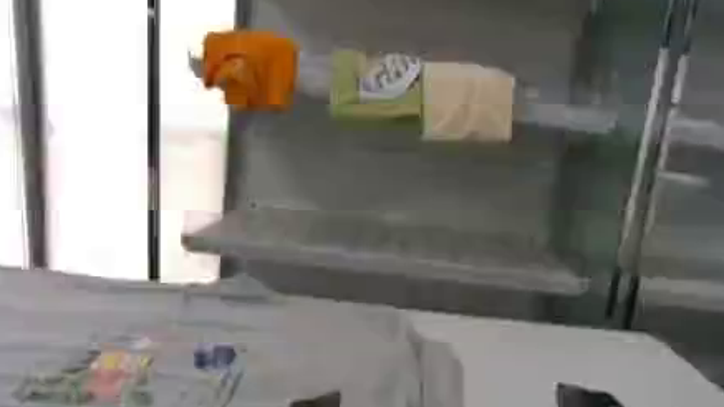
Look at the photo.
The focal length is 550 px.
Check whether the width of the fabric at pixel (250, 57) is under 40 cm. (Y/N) Y
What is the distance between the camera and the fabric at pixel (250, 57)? 1089 mm
